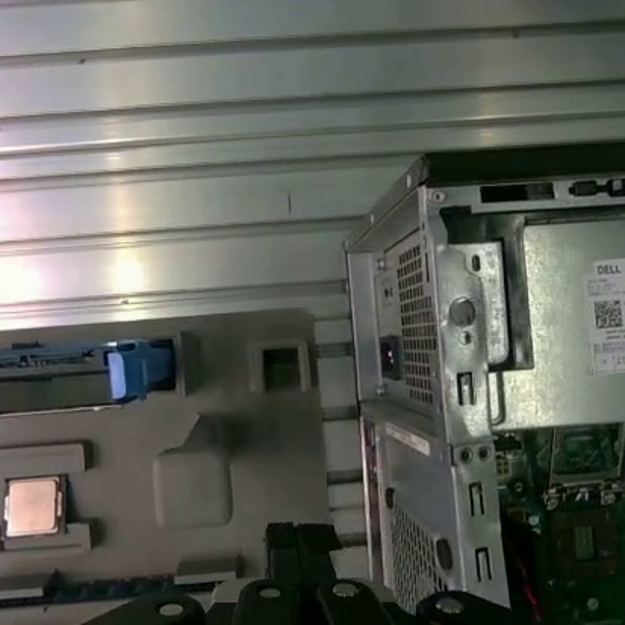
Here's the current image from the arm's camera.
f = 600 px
the small square silver processor chip width (real) ... 3.4 centimetres
